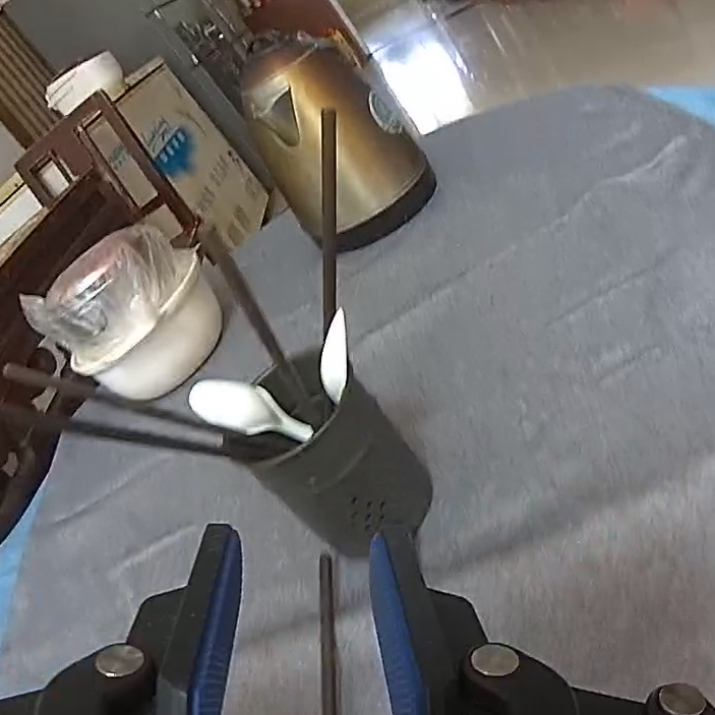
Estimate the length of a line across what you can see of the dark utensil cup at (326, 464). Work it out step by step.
Real size: about 7.0 cm
Opposite edges: (284, 503), (384, 413)
Size in the image = sqrt((384 - 284)^2 + (503 - 413)^2) = 135 px
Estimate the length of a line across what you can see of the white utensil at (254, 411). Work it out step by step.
Real size: about 6.6 cm
Opposite edges: (188, 395), (305, 423)
Size in the image = sqrt((305 - 188)^2 + (423 - 395)^2) = 120 px
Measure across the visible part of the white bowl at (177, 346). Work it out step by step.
Real size: about 15.2 cm
Opposite edges: (109, 390), (215, 295)
Size in the image = sqrt((215 - 109)^2 + (390 - 295)^2) = 142 px
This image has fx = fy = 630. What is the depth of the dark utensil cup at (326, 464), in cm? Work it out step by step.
Distance from the camera = focal length * real size / size in the image = 630 * 7.0 / 135 = 32.7 cm
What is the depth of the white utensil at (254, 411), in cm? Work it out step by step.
Distance from the camera = focal length * real size / size in the image = 630 * 6.6 / 120 = 34.6 cm
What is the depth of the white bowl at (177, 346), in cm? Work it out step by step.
Distance from the camera = focal length * real size / size in the image = 630 * 15.2 / 142 = 67.4 cm
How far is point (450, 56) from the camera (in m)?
3.15
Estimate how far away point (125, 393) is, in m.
0.67
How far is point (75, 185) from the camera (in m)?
0.98
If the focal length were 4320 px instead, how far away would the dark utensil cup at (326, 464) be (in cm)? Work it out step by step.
Distance from the camera = focal length * real size / size in the image = 4320 * 7.0 / 135 = 224.0 cm
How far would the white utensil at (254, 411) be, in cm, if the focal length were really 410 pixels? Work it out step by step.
Distance from the camera = focal length * real size / size in the image = 410 * 6.6 / 120 = 22.6 cm
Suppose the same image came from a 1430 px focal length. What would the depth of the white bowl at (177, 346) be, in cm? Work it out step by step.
Distance from the camera = focal length * real size / size in the image = 1430 * 15.2 / 142 = 153.1 cm
